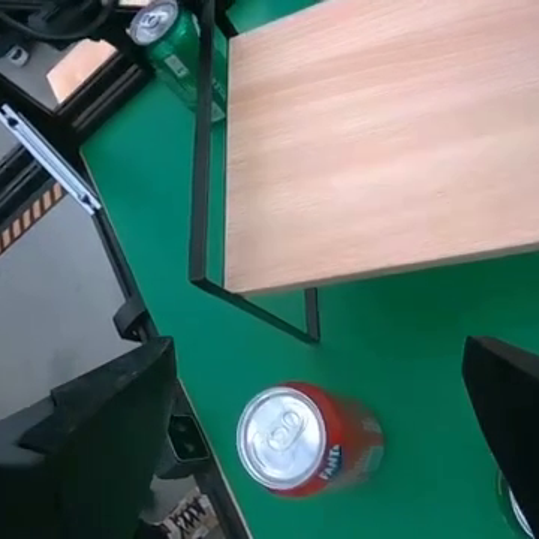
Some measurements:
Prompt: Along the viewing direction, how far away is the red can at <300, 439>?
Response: Somewhere near 27.1 cm.

